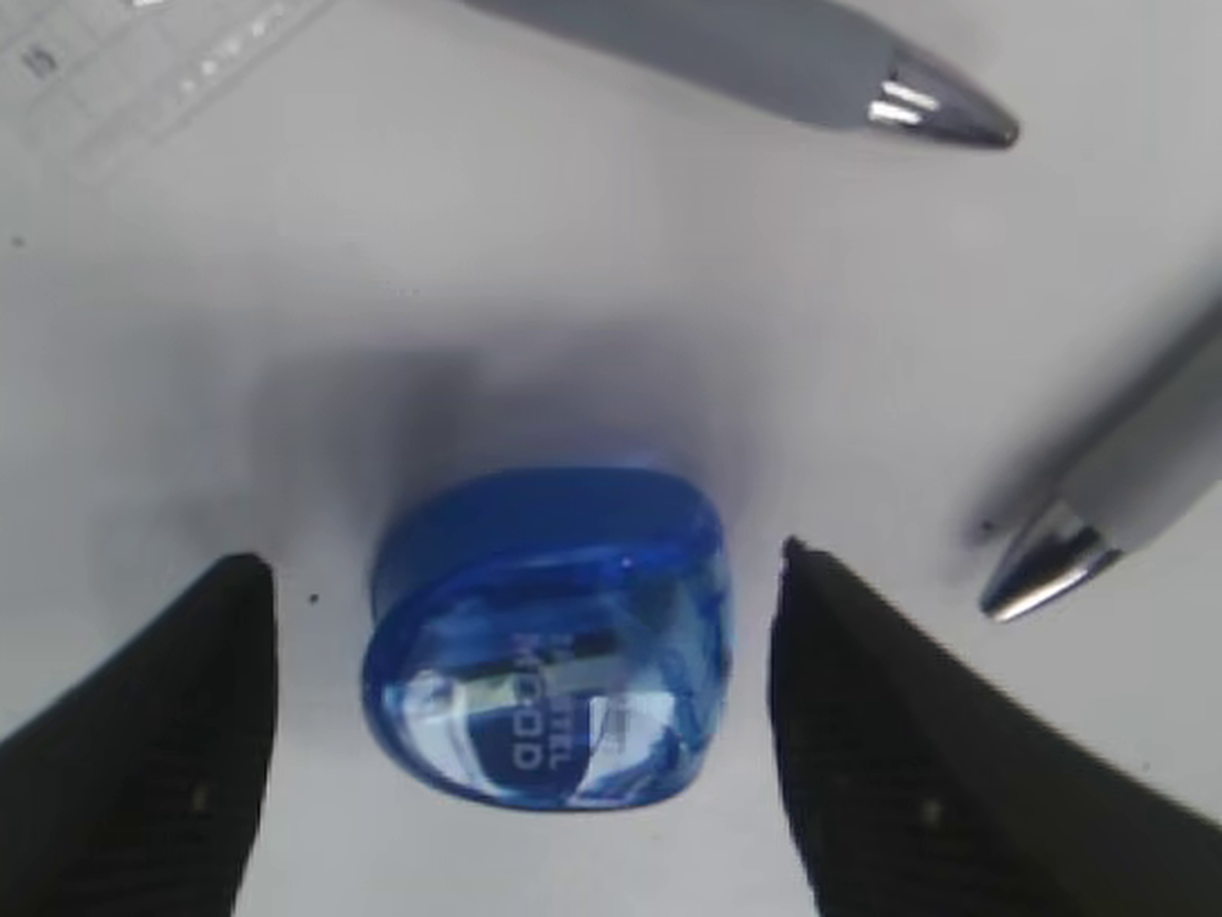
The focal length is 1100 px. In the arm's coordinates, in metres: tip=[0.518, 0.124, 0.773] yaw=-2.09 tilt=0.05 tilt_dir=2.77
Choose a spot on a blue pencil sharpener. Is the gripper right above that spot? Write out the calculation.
Blue pencil sharpener: pixel (545, 660)
Where the gripper would land: (527, 631)
Error right in the picture ≈ 0.002 m
Error up in the picture ≈ 0.001 m
Picture right, in the arm's axes = (cos(yaw), sin(yaw)) = (cos(-2.09), sin(-2.09)) = (-0.496, -0.868)
Picture up, in the arm's axes = (-sin(yaw), cos(yaw)) = (0.868, -0.496)
Move = error right * picture right + error up * picture up = 0.002 * (-0.496, -0.868) + 0.001 * (0.868, -0.496) = (0.000, -0.002) m
Goal = tip + move = (0.518, 0.124) + (0.000, -0.002) = (0.518, 0.122) m
Length of the move = sqrt(0.000^2 + (-0.002)^2) = 0.002 m
Lined up (within 0.02 m)? 0.002 < 0.02, so yes
